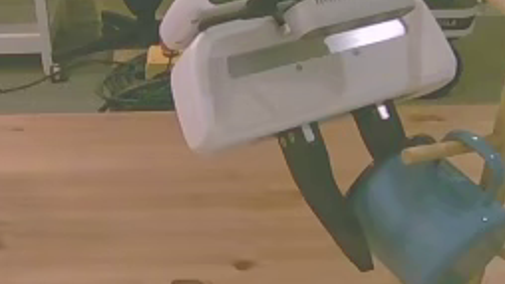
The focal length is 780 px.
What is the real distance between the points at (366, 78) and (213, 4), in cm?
11.6
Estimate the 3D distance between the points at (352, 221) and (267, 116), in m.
0.09
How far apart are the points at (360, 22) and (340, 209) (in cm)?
13.1
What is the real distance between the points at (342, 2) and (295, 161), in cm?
11.4
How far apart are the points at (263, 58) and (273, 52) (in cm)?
0.9
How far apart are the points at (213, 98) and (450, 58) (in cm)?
17.9
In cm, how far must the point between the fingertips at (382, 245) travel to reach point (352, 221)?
3.1
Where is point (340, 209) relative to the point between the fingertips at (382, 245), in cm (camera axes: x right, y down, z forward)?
-3.0, -2.4, -1.4
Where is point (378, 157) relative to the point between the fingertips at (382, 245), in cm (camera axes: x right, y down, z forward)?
0.1, -5.7, 1.1
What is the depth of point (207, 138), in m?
0.48
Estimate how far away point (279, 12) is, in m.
0.51
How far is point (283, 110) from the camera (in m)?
0.49
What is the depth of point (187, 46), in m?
0.48
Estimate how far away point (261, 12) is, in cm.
49.3
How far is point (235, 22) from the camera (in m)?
0.49
